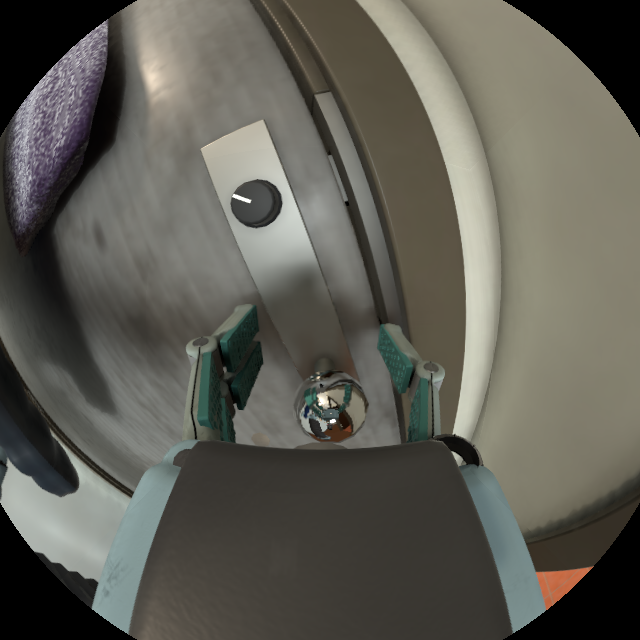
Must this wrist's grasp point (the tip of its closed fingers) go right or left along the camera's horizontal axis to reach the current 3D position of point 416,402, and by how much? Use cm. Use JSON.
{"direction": "right", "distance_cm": 3.9}

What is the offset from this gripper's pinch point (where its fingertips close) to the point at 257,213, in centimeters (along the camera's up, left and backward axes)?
(7.9, 3.7, 1.4)

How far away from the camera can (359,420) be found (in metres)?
0.13

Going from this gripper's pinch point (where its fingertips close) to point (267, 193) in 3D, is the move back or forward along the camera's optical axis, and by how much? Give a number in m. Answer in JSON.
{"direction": "back", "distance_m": 0.019}

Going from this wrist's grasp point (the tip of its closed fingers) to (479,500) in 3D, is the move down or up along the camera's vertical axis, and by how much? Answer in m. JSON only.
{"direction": "down", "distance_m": 0.019}

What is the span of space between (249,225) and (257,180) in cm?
3.1

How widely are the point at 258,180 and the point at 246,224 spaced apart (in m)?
0.03

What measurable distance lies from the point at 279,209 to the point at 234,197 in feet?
0.10

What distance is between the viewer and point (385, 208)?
11.5 cm

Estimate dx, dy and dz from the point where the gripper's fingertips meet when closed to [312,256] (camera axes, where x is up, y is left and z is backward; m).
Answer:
(0.060, 0.005, -0.018)

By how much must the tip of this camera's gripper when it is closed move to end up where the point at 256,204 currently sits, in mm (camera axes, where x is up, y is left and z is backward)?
(84, 37, 17)

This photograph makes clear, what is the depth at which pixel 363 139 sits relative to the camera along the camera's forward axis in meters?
0.10

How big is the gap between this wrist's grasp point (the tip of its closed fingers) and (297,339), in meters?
0.05

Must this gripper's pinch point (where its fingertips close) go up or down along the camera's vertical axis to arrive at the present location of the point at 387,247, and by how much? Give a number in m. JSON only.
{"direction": "up", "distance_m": 0.064}

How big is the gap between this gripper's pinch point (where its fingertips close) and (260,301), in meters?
0.06

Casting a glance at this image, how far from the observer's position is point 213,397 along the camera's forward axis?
0.209 ft

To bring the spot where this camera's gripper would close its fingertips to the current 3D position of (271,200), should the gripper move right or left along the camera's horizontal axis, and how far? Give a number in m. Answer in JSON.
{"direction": "left", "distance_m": 0.028}

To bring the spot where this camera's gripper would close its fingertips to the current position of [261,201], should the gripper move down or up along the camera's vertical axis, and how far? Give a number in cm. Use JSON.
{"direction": "up", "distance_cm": 8.6}

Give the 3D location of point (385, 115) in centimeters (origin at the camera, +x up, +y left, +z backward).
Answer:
(12.0, -3.8, -8.7)

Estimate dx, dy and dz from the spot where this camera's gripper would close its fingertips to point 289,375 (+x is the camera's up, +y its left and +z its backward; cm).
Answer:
(-3.5, 2.8, -6.7)
